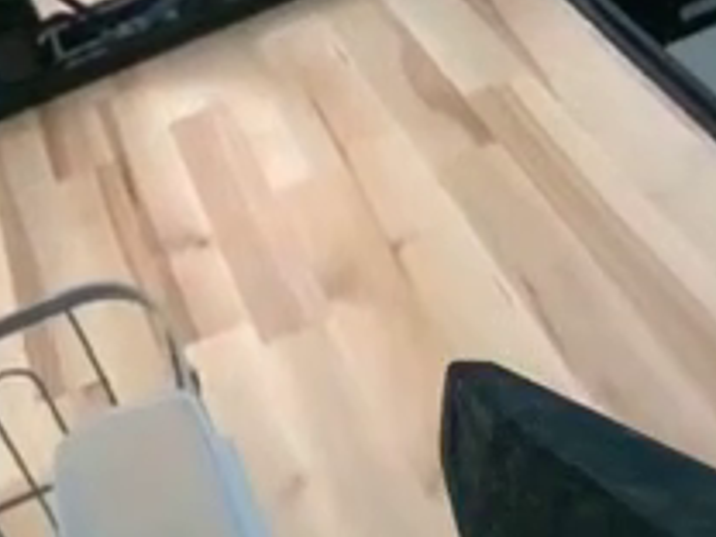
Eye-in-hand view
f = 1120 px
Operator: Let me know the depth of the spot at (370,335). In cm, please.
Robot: It's roughly 61.0cm from the lens.
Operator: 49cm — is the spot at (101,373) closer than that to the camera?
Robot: No
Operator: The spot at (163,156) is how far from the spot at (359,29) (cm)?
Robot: Best guess: 16.8cm.
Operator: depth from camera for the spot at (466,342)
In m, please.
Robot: 0.599m, roughly.
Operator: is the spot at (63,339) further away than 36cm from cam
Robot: Yes
